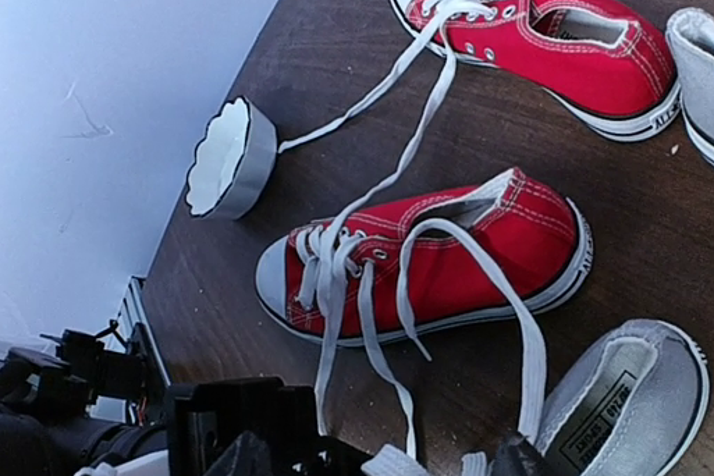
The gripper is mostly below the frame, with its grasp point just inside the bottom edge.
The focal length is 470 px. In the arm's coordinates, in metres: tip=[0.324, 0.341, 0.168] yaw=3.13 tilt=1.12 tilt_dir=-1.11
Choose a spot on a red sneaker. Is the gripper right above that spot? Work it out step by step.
Red sneaker: at (607, 67)
Spot straight below the gripper: (582, 435)
Offset right in the image ≈ 0.056 m
Offset up in the image ≈ 0.143 m
Image right, in the arm's axes = (cos(yaw), sin(yaw)) = (cos(3.13), sin(3.13)) = (-1.000, 0.012)
Image up, in the arm's axes = (-sin(yaw), cos(yaw)) = (-0.012, -1.000)
Move = offset right * image right + offset up * image up = 0.056 * (-1.000, 0.012) + 0.143 * (-0.012, -1.000) = (-0.058, -0.142) m
Goal = tip + move = (0.324, 0.341) + (-0.058, -0.142) = (0.266, 0.199) m
Distance to move = sqrt((-0.058)^2 + (-0.142)^2) = 0.153 m
Lined up (within 0.02 m)? 0.153 >= 0.02, so no
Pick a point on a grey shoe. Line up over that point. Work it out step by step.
Grey shoe: at (625, 412)
Spot straight below the gripper: (582, 435)
Offset right in the image ≈ 0.029 m
Offset up in the image ≈ 0.005 m
Image right, in the arm's axes = (cos(yaw), sin(yaw)) = (cos(3.13), sin(3.13)) = (-1.000, 0.012)
Image up, in the arm's axes = (-sin(yaw), cos(yaw)) = (-0.012, -1.000)
Move = offset right * image right + offset up * image up = 0.029 * (-1.000, 0.012) + 0.005 * (-0.012, -1.000) = (-0.029, -0.005) m
Goal = tip + move = (0.324, 0.341) + (-0.029, -0.005) = (0.295, 0.336) m
Distance to move = sqrt((-0.029)^2 + (-0.005)^2) = 0.029 m
Lined up to begin with (within 0.02 m)? 0.029 >= 0.02, so no
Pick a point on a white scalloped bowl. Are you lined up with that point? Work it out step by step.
White scalloped bowl: at (233, 183)
Spot straight below the gripper: (582, 435)
Offset right in the image ≈ -0.278 m
Offset up in the image ≈ 0.236 m
Image right, in the arm's axes = (cos(yaw), sin(yaw)) = (cos(3.13), sin(3.13)) = (-1.000, 0.012)
Image up, in the arm's axes = (-sin(yaw), cos(yaw)) = (-0.012, -1.000)
Move = offset right * image right + offset up * image up = -0.278 * (-1.000, 0.012) + 0.236 * (-0.012, -1.000) = (0.275, -0.239) m
Goal = tip + move = (0.324, 0.341) + (0.275, -0.239) = (0.599, 0.102) m
Distance to move = sqrt(0.275^2 + (-0.239)^2) = 0.364 m
Lined up (within 0.02 m)? 0.364 >= 0.02, so no
